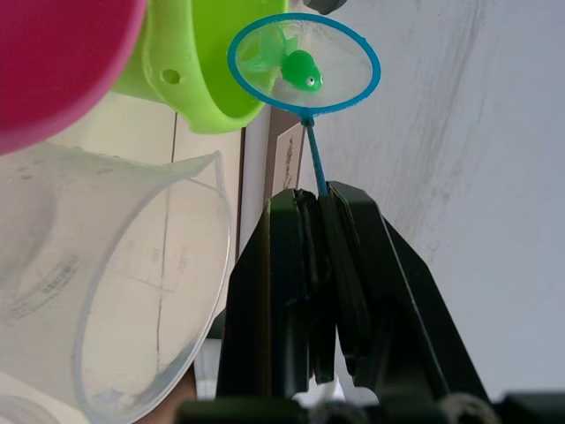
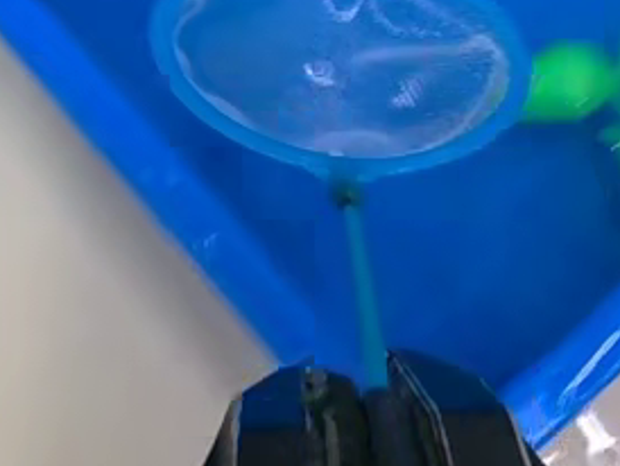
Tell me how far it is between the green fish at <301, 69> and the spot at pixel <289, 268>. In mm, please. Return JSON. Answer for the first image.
{"value_mm": 137}
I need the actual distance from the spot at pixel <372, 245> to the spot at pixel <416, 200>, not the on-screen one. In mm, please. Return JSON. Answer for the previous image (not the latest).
{"value_mm": 613}
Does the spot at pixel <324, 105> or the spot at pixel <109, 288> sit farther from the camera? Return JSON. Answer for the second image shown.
{"value": "spot at pixel <109, 288>"}
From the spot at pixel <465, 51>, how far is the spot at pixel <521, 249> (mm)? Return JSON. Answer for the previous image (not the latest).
{"value_mm": 355}
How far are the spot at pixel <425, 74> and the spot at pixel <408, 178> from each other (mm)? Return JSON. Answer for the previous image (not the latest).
{"value_mm": 177}
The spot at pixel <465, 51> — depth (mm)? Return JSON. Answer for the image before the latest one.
{"value_mm": 552}
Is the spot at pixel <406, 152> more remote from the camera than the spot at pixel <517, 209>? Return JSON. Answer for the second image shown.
{"value": false}
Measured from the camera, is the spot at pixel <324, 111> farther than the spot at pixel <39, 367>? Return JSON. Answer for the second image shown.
{"value": false}
